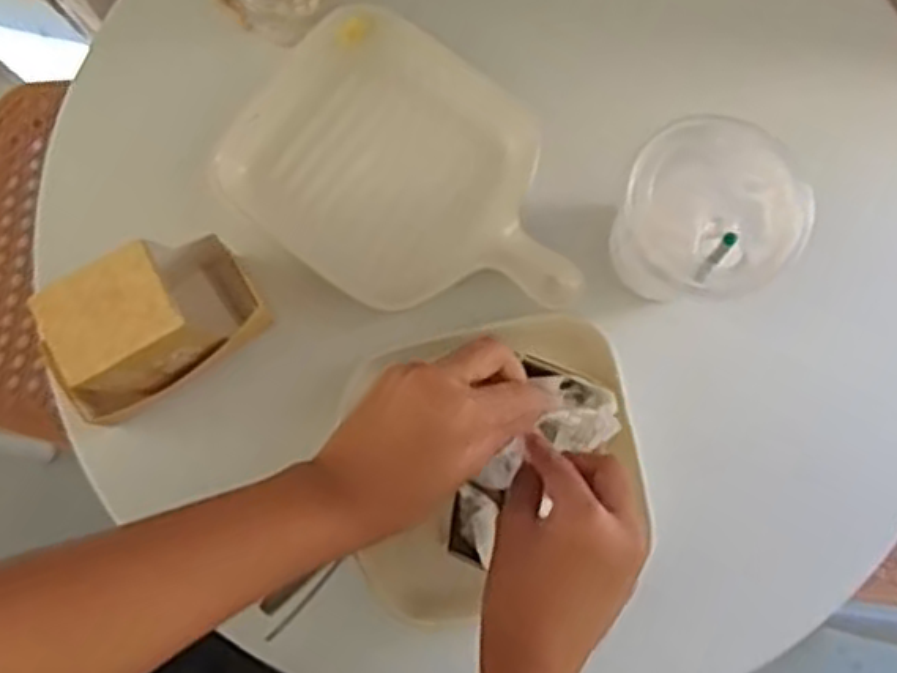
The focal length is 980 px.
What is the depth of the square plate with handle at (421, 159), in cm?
61.1
